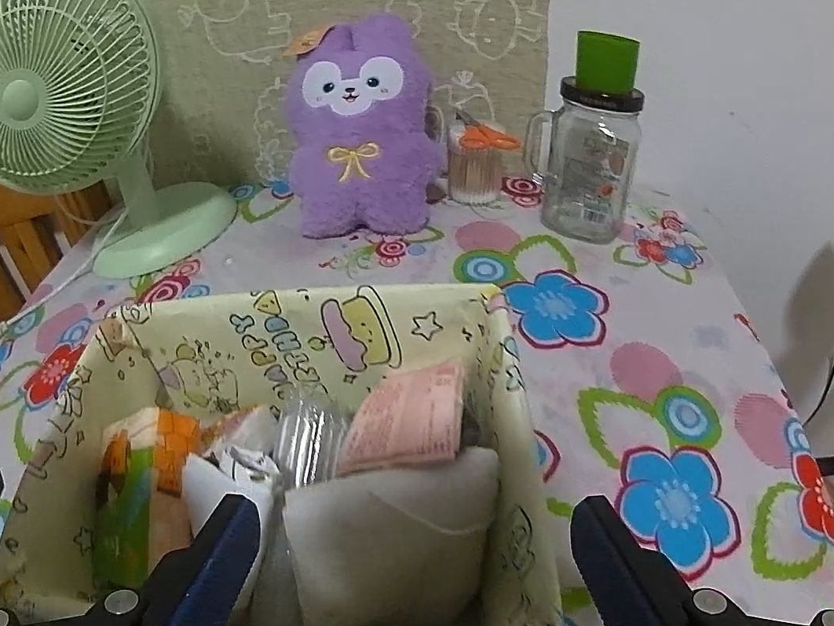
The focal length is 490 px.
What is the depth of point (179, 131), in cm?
47.6
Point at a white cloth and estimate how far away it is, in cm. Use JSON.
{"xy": [385, 547], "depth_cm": 13.9}
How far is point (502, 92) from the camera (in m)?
0.438
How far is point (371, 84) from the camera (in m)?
0.364
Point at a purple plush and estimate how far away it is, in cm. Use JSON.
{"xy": [367, 161], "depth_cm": 37.8}
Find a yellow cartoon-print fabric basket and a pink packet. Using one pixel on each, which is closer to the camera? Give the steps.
Yellow cartoon-print fabric basket: pixel (197, 356), depth ≈ 21.9 cm
Pink packet: pixel (407, 423), depth ≈ 16.5 cm
Compare the depths: 16.5 < 21.9
Answer: pink packet
